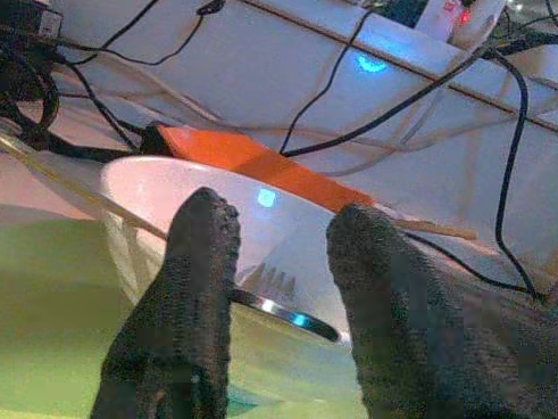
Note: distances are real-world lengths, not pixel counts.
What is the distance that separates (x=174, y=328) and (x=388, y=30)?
1.702 ft

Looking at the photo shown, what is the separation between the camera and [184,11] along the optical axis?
0.523m

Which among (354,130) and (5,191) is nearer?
(5,191)

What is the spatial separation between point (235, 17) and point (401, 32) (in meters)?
0.187

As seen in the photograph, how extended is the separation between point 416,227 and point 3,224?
0.266 m

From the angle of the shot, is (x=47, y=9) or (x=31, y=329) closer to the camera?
(x=31, y=329)

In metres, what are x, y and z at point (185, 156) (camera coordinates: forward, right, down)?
(0.323, -0.066, -0.037)

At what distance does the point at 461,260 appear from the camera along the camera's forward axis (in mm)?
585

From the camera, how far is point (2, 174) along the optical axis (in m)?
0.312

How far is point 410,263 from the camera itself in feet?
0.257

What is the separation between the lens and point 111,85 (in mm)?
545

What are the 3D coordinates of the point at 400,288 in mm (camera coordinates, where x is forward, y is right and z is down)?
(72, 19, 12)

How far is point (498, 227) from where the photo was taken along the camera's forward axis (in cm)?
51.0

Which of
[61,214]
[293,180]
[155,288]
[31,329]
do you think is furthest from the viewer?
[293,180]

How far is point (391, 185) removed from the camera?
0.574 m

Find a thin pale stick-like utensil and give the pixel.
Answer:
(6,144)

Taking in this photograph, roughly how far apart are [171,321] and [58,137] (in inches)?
15.47

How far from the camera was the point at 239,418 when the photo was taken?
0.173 metres
